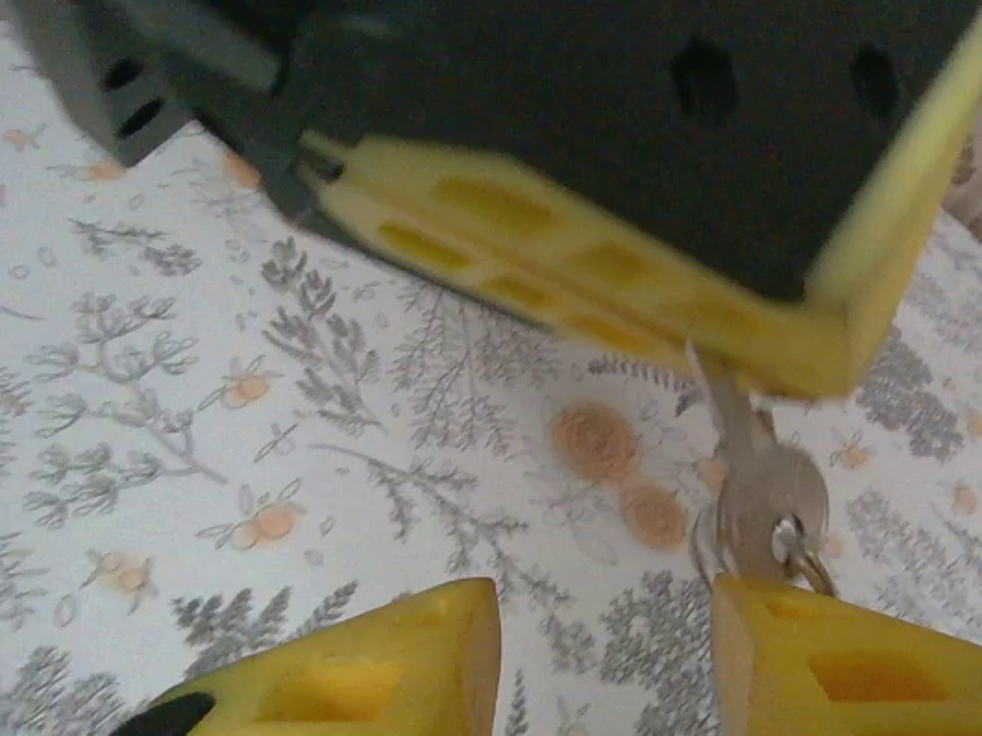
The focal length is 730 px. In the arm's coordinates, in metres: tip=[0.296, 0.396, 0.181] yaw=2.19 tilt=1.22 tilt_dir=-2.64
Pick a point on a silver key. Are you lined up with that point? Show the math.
Silver key: at (773, 502)
Spot straight below the gripper: (606, 611)
Offset right in the image ≈ 0.019 m
Offset up in the image ≈ 0.011 m
Image right, in the arm's axes = (cos(yaw), sin(yaw)) = (cos(2.19), sin(2.19)) = (-0.580, 0.814)
Image up, in the arm's axes = (-sin(yaw), cos(yaw)) = (-0.814, -0.580)
Move = offset right · image right + offset up · image up = 0.019 · (-0.580, 0.814) + 0.011 · (-0.814, -0.580) = (-0.020, 0.009) m
New position = tip + move = (0.296, 0.396) + (-0.020, 0.009) = (0.276, 0.405) m
Length of the move = √((-0.020)² + 0.009²) = 0.022 m
Lined up (within 0.02 m)? 0.022 ≥ 0.02, so no
